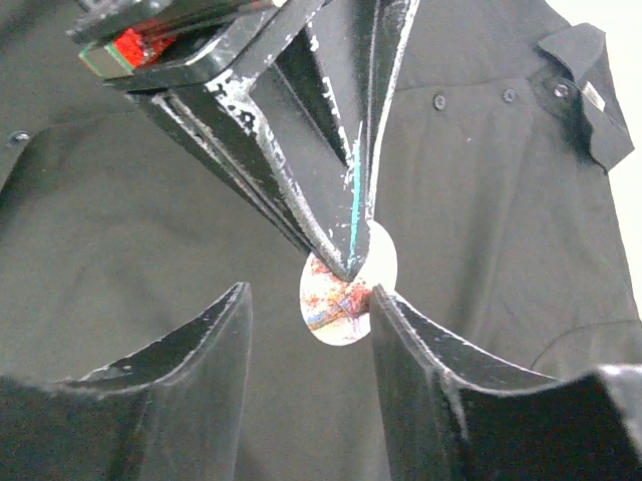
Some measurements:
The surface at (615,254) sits 47 centimetres from the camera.
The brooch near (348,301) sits 14 centimetres from the camera.
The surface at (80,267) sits 22 centimetres from the camera.
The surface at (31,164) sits 22 centimetres from the camera.
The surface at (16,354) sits 20 centimetres from the camera.
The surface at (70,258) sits 22 centimetres from the camera.
